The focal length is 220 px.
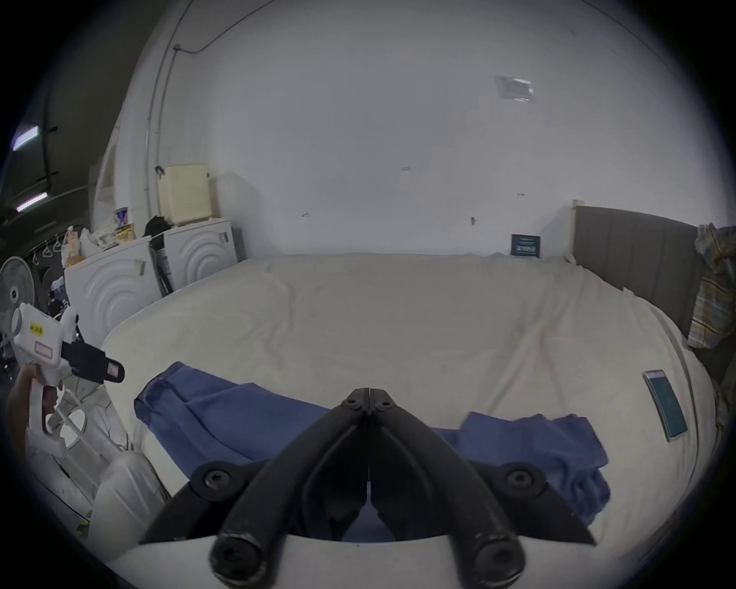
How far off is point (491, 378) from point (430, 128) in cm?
118.3

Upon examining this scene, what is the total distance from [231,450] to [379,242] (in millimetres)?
1167

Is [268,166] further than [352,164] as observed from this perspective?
Yes

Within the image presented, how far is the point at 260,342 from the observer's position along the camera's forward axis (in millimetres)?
423

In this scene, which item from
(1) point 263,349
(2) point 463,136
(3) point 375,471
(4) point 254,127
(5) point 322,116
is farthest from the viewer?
(4) point 254,127

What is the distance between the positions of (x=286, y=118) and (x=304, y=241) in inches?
34.32

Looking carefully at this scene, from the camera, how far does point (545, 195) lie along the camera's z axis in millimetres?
831

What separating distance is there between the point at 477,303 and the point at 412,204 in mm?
767

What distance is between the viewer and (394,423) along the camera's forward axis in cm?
7.4

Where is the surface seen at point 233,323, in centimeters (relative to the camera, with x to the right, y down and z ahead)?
(-35.7, 7.6, 50.5)

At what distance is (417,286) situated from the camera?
64.9cm

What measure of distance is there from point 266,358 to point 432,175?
110.5 centimetres

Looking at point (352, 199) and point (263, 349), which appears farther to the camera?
point (352, 199)

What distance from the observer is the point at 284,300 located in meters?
0.618

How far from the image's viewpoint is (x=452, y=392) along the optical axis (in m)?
0.274

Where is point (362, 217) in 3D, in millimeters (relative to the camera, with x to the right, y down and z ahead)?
(-33, -442, 1194)

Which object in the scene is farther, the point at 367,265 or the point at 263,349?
the point at 367,265

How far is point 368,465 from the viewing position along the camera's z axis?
0.266 ft

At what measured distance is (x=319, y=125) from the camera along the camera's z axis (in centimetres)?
104.2

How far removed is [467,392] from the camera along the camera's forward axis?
26.9cm

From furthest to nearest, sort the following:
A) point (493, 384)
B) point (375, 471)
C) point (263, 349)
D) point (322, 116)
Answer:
point (322, 116) > point (263, 349) > point (493, 384) > point (375, 471)

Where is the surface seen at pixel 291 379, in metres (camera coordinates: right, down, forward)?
(-0.124, 0.137, 0.324)

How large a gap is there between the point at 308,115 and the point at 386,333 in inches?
54.93
